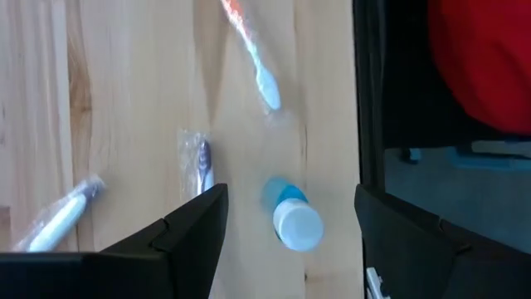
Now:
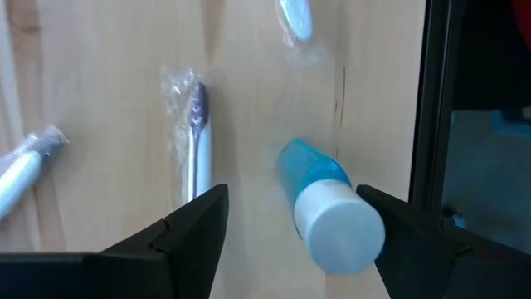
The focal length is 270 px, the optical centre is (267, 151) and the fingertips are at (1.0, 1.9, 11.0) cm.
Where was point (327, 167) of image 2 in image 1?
[293, 191]
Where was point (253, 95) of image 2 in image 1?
[242, 147]
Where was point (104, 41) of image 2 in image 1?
[136, 115]
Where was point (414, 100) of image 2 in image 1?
[356, 143]
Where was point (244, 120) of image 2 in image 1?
[237, 165]
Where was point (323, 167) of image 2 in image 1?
[290, 191]
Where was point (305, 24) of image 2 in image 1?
[276, 100]
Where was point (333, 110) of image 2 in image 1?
[300, 154]
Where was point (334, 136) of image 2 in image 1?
[302, 173]
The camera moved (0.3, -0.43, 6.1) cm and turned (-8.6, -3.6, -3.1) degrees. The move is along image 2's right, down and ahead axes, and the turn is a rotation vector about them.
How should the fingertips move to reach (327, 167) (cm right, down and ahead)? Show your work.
Same point in image 1: (293, 191)
Lens distortion: small
With the camera's turn undone = (293, 191) rotated by (8.6, 3.6, 3.1) degrees = (309, 152)
Shift in x = 309 - 327 = -18 px
Pixels from centre = 309 - 267 = 42 px
Depth = (focal length * move right - pixels from centre * move ahead) / shift = (270 * 0.3 - 42 * 6.1) / (-18) = (81 - 256.2) / (-18) = -175.2 / (-18) = 9.7 cm
Right of the camera = (x - centre x) * depth / focal length = (327 - 267) * 9.7 / 270 = 2.2 cm
Down from the camera = (y - centre y) * depth / focal length = (167 - 151) * 9.7 / 270 = 0.6 cm
From the fingertips = (right, down, depth) - fingertips = (2.2, 0.6, 9.7) - (1.0, 1.9, 11.0) = (1.2, -1.3, -1.3) cm
Would closing now pinch that exact spot? maybe
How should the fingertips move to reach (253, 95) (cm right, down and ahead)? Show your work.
Same point in image 1: (242, 147)
Lens distortion: small, but the shift is too small to rely on once the turn is undone
Estimated depth ~ 15.3 cm
Right of the camera = (x - centre x) * depth / focal length = (253 - 267) * 15.3 / 270 = -0.8 cm
Down from the camera = (y - centre y) * depth / focal length = (95 - 151) * 15.3 / 270 = -3.2 cm
From the fingertips = (right, down, depth) - fingertips = (-0.8, -3.2, 15.3) - (1.0, 1.9, 11.0) = (-1.8, -5.1, 4.3) cm
Would closing now pinch that exact spot? no
